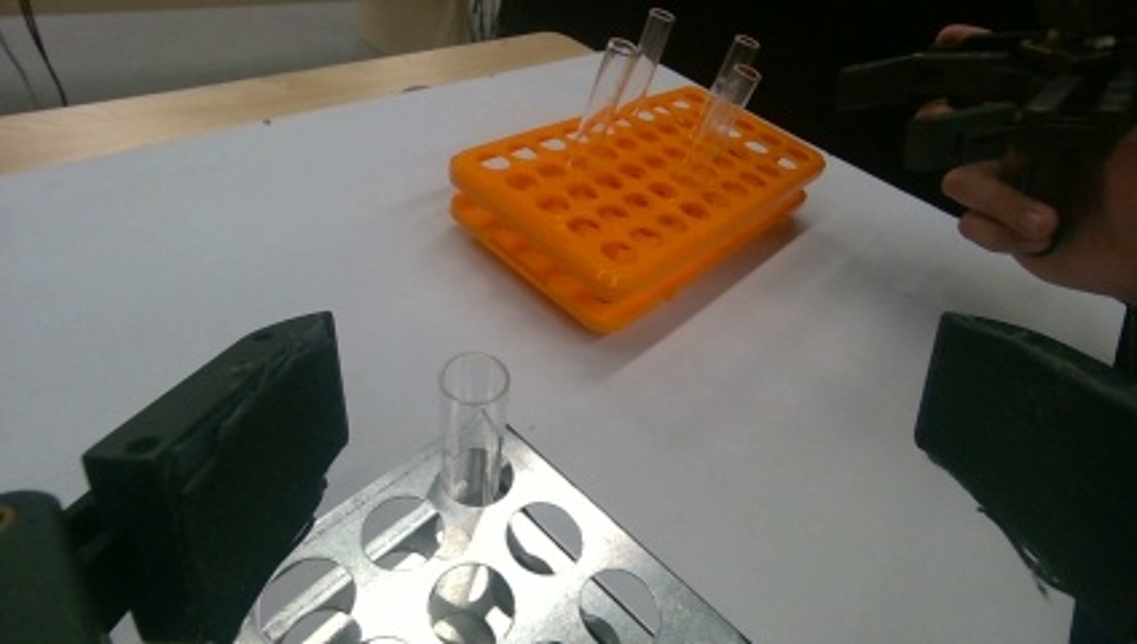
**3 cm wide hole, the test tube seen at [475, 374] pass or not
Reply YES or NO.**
YES

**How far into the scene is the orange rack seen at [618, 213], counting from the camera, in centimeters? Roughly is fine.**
Roughly 31 cm

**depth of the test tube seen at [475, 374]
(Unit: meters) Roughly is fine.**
Roughly 0.12 m

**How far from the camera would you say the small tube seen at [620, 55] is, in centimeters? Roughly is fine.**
Roughly 28 cm

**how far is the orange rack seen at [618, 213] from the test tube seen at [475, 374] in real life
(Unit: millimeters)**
Roughly 201 mm

